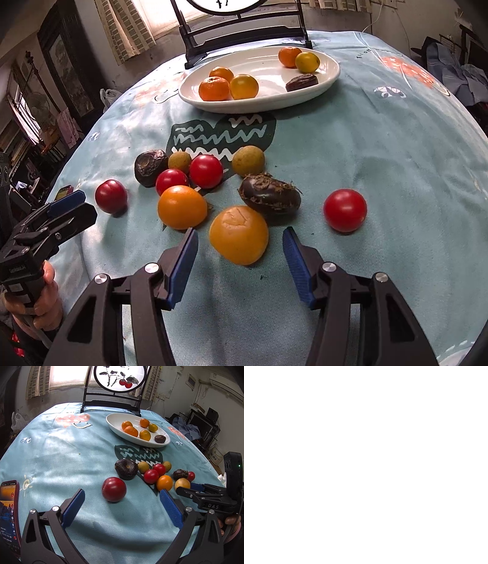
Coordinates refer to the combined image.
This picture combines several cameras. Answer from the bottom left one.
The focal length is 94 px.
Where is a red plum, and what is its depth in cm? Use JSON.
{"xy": [114, 489], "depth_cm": 12.7}
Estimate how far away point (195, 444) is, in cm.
86.8
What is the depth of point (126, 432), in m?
0.265
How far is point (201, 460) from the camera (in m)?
0.347
